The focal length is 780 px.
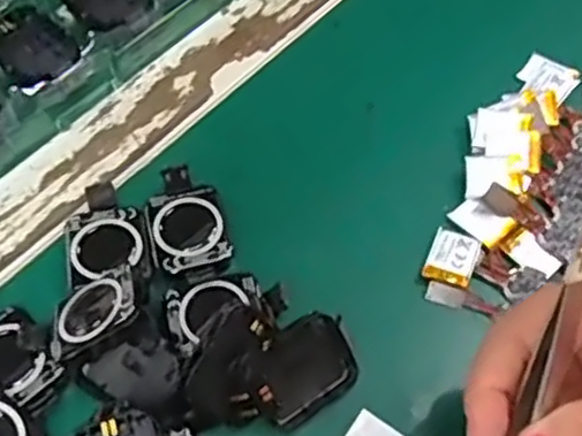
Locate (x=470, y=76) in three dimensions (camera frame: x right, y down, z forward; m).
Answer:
(0.089, -0.070, 0.385)

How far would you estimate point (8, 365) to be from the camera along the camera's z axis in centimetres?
30.4

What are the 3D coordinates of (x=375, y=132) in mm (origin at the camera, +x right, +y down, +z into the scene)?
(40, -41, 371)

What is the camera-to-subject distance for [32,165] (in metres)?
0.353

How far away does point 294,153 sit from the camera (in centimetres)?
36.5

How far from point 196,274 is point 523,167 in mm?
151

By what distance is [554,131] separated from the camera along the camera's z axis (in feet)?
1.191

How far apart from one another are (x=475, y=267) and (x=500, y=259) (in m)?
0.012

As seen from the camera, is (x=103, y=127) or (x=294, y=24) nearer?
(x=103, y=127)

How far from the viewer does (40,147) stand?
0.356 meters

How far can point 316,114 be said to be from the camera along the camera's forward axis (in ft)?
1.231

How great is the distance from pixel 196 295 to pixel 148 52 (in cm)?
13.7

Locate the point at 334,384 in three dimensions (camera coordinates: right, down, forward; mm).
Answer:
(17, 65, 301)

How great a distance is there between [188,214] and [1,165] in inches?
3.53

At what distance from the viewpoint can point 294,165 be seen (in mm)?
361

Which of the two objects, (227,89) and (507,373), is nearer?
(507,373)

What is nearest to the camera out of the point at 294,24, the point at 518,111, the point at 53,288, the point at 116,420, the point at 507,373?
the point at 507,373

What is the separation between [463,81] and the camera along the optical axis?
38.2 centimetres

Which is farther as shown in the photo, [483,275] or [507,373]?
[483,275]

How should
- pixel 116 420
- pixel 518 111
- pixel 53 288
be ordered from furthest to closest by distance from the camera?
pixel 518 111 > pixel 53 288 > pixel 116 420

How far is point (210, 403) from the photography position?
0.962 ft

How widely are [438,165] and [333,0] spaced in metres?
0.113

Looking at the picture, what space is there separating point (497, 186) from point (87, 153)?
0.184 m
